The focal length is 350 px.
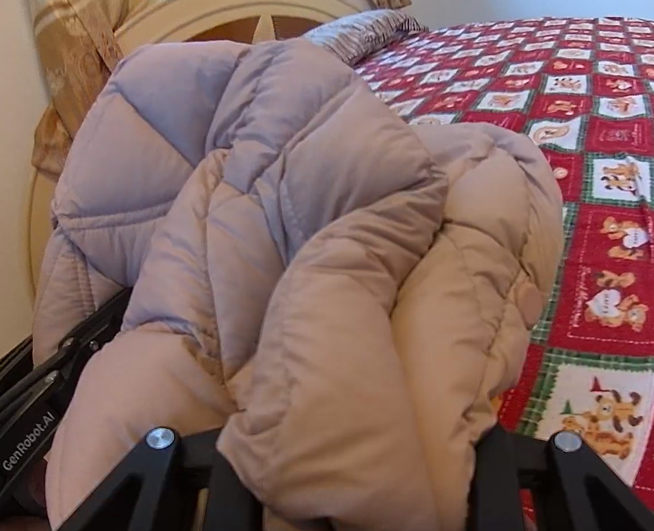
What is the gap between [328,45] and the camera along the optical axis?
39.03 inches

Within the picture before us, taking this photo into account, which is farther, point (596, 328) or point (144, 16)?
point (144, 16)

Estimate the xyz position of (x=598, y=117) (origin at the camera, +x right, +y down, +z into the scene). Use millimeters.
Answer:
(348, -193, 326)

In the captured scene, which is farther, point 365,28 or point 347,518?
point 365,28

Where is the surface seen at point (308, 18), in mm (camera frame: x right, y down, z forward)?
(-105, -1047, 1230)

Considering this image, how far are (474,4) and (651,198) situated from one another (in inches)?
78.56

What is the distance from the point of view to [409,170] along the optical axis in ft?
0.334

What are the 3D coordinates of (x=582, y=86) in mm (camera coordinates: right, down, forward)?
(397, -285, 394)

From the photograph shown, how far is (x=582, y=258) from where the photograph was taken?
8.87 inches

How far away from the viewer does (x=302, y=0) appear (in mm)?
1182

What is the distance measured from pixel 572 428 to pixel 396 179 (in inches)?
6.90

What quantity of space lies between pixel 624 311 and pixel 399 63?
0.911 metres

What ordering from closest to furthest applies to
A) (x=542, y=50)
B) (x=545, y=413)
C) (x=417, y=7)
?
(x=545, y=413) → (x=542, y=50) → (x=417, y=7)

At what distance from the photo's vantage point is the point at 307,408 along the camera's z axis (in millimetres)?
62

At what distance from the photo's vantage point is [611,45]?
47.5 centimetres

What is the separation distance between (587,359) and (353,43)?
1.192 m

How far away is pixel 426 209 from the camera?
0.316ft

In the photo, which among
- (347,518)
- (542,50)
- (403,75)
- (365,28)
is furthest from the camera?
(365,28)

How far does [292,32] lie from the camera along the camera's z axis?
120.9 centimetres

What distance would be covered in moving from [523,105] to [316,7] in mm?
1261

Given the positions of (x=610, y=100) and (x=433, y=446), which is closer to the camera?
(x=433, y=446)

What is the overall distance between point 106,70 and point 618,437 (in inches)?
49.73

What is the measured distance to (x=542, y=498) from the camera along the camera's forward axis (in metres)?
0.058
